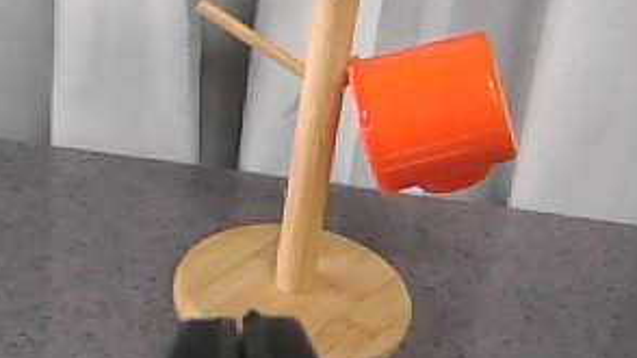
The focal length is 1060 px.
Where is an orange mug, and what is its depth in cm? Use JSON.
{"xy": [432, 107], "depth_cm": 50.1}
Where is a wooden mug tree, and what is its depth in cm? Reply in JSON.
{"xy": [297, 270], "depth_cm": 57.3}
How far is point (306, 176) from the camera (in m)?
0.546
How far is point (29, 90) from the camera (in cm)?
73.5
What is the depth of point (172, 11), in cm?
67.5
